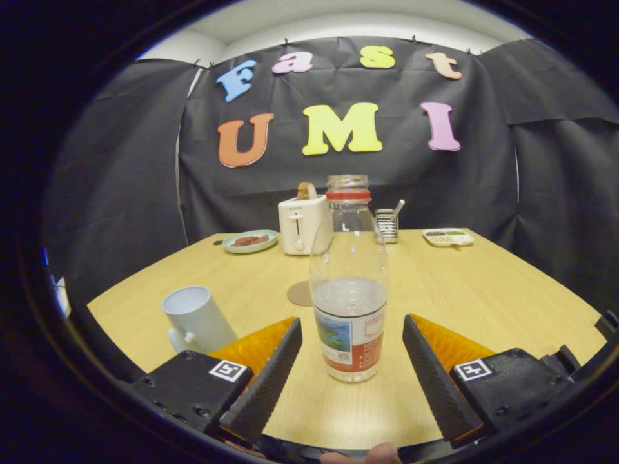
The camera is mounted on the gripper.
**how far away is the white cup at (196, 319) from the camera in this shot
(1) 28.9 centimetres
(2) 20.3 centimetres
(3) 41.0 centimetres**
(2)

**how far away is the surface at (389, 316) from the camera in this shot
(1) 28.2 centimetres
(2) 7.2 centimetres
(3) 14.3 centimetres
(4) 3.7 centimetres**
(1)

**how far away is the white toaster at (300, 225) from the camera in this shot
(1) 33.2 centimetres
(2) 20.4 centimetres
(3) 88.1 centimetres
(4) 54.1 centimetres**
(4)

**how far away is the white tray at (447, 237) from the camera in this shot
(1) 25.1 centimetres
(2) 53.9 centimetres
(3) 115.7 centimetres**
(2)

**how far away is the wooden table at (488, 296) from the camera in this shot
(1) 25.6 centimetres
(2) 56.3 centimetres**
(1)

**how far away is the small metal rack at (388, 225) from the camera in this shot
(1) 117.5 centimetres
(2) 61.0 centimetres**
(2)

